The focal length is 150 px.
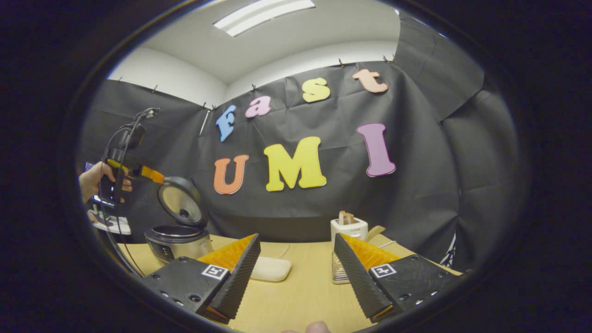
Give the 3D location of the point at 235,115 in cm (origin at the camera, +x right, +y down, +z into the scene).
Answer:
(-48.9, -62.4, 113.1)

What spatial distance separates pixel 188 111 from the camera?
3.528ft

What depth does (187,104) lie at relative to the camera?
41.44 inches

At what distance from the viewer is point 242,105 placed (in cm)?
113.7

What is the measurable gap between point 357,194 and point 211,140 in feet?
4.027

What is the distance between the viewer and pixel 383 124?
666 millimetres

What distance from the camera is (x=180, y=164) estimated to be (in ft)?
3.368

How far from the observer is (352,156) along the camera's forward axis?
71.9cm

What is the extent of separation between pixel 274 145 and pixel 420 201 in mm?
915

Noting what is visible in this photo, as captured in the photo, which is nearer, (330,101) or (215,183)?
(330,101)

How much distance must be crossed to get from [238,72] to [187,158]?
205.3 centimetres

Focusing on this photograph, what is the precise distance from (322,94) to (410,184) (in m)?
0.819

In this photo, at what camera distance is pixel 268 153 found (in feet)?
3.019

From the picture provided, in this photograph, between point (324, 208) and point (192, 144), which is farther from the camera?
point (192, 144)

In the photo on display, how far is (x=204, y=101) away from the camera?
5.345 ft

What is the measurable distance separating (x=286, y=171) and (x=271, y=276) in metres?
0.625

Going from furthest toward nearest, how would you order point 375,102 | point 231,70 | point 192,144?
point 231,70, point 192,144, point 375,102

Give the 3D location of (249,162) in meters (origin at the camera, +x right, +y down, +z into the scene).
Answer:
(-0.286, -0.134, 0.972)

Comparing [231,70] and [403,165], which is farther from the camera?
[231,70]

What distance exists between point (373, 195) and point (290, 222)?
1.525ft

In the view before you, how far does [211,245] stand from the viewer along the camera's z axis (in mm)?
510

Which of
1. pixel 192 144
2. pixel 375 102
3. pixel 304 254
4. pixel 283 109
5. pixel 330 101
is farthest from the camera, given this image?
pixel 192 144

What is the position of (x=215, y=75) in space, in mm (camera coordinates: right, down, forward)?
(-1336, -2052, 1768)
